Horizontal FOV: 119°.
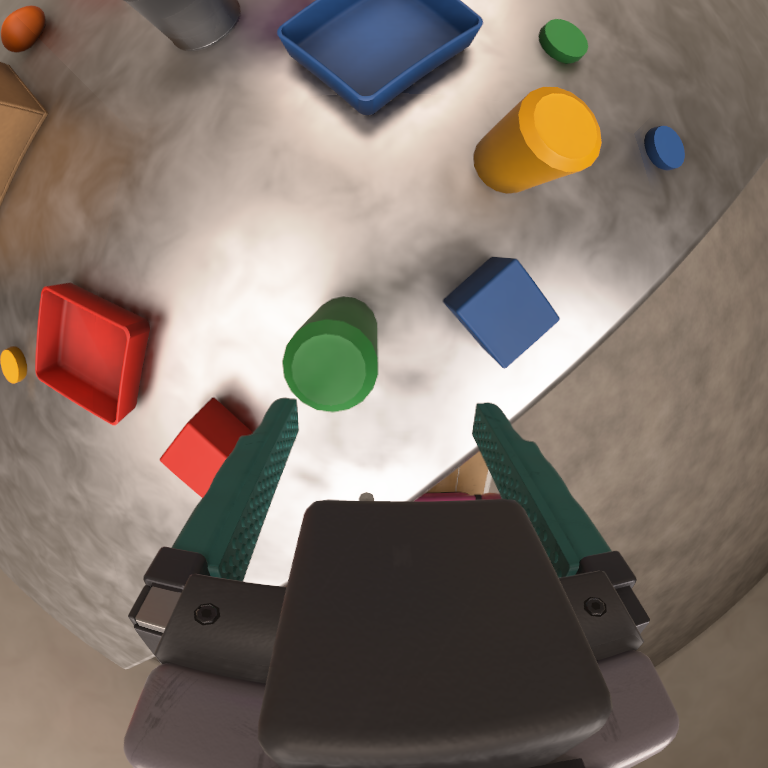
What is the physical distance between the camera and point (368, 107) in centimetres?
19.1

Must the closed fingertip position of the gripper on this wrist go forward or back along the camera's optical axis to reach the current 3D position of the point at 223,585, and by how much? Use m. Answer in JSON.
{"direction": "back", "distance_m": 0.113}

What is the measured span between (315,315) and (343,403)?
5.2cm

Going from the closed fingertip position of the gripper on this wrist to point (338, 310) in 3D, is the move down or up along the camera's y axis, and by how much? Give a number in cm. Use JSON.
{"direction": "up", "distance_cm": 5.5}

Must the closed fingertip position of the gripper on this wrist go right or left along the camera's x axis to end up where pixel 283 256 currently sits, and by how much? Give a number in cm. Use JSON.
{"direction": "left", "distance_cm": 7.2}

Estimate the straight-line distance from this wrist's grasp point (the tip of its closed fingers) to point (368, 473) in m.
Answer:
0.152

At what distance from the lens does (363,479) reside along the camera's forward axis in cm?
30.9

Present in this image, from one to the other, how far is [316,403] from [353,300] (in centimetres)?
9.0

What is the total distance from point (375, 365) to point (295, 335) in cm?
4.1

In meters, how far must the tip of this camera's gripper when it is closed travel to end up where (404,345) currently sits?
0.111

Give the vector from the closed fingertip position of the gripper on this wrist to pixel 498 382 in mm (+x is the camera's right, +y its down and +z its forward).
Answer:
(88, -16, 113)

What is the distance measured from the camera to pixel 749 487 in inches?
56.85

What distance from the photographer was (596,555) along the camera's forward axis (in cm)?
7.3

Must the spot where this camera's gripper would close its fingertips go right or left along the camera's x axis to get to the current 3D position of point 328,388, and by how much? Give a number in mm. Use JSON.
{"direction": "left", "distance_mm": 28}

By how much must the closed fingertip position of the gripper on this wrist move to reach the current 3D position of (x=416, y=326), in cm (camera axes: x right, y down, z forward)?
(2.2, -5.7, 9.6)

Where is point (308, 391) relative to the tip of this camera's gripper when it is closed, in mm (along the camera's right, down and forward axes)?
(-38, -12, 10)

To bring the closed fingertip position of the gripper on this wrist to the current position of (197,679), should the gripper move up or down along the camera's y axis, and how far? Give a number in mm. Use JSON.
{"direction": "down", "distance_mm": 27}

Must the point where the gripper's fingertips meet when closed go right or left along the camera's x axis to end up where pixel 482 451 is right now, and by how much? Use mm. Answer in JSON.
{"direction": "right", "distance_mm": 40}

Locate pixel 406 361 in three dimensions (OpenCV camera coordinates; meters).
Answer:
(0.017, -0.017, 0.273)

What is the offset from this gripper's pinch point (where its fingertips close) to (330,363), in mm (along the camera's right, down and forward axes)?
(-27, -25, 6)
